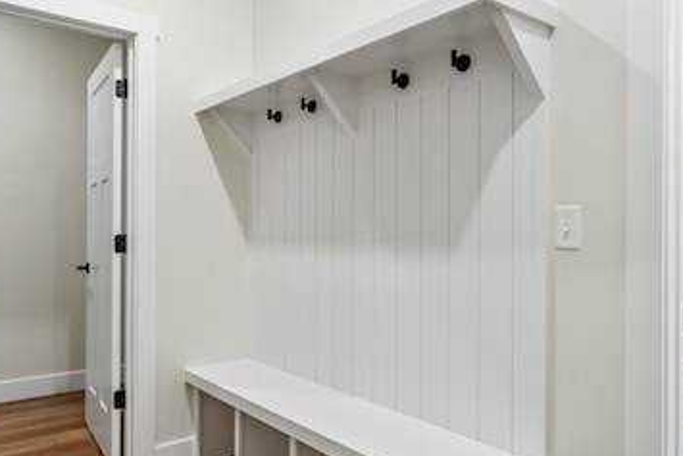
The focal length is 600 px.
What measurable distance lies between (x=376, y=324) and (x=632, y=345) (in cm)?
94

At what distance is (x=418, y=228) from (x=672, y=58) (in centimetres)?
90

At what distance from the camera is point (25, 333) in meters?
3.87

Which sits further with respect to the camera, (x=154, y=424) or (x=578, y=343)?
(x=154, y=424)

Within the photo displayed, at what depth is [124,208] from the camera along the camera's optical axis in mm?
2685

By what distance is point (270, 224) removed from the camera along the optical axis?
111 inches

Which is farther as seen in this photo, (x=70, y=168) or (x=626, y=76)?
(x=70, y=168)

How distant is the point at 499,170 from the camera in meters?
1.78

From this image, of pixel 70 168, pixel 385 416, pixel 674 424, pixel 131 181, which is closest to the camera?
pixel 674 424

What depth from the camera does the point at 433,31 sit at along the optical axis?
172 centimetres

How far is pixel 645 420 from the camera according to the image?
56.6 inches

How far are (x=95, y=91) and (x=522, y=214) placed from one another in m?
2.40

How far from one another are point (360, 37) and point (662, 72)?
84 centimetres

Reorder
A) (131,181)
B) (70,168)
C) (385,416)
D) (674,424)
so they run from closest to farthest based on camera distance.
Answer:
(674,424) < (385,416) < (131,181) < (70,168)

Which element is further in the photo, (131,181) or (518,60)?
(131,181)

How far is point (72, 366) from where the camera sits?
404cm

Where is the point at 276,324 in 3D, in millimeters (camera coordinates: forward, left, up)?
(2766, 302, -445)

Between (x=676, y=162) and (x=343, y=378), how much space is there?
4.63ft

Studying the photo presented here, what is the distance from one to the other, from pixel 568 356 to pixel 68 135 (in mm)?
3615

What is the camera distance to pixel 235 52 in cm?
298

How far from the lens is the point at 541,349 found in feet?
5.44

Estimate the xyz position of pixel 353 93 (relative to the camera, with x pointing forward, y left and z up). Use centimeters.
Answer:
(227, -4, 51)

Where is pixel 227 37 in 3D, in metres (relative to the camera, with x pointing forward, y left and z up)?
(2.96, 0.56, 0.94)
